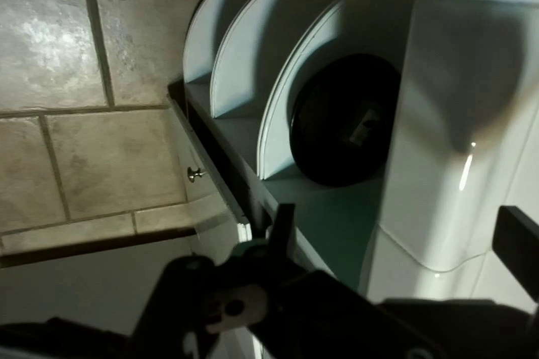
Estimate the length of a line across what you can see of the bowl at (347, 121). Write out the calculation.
Actual size ~ 17.3 cm
Edges: (331, 186), (353, 55)
Size in pixels = sqrt((353 - 331)**2 + (186 - 55)**2) = 133 px
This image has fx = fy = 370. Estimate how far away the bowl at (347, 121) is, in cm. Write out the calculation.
Distance from the camera = focal length * actual size / size in pixels = 370 * 17.3 / 133 = 48.1 cm
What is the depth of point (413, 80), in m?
0.214
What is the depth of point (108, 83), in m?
0.894
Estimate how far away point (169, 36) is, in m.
0.913
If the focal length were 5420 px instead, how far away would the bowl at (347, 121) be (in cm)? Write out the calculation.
Distance from the camera = focal length * actual size / size in pixels = 5420 * 17.3 / 133 = 705.0 cm
